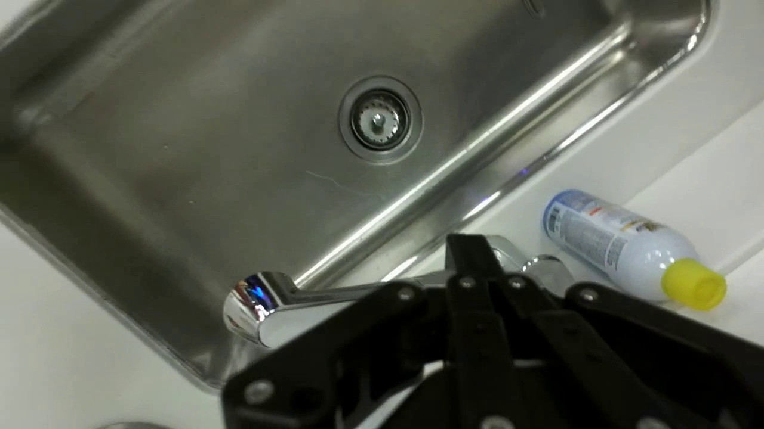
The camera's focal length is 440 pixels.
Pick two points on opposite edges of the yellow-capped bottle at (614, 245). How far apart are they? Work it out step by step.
True size ~ 19.0 cm
Endpoints: (543, 215), (725, 292)
Size in pixels = sqrt((725 - 543)**2 + (292 - 215)**2) = 198 px
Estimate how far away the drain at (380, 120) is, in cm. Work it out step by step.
True size ~ 11.4 cm
Endpoints: (380, 76), (380, 162)
Size in pixels = 162 - 76 = 86 px
Depth = focal length * true size / size in pixels = 440 * 11.4 / 86 = 58.3 cm
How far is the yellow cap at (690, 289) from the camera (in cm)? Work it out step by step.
True size ~ 3.2 cm
Endpoints: (682, 303), (704, 266)
Size in pixels = sqrt((704 - 682)**2 + (303 - 266)**2) = 43 px
Depth = focal length * true size / size in pixels = 440 * 3.2 / 43 = 32.7 cm
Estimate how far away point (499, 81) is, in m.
0.591
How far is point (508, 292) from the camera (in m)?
0.123
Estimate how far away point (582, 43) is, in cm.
58.8
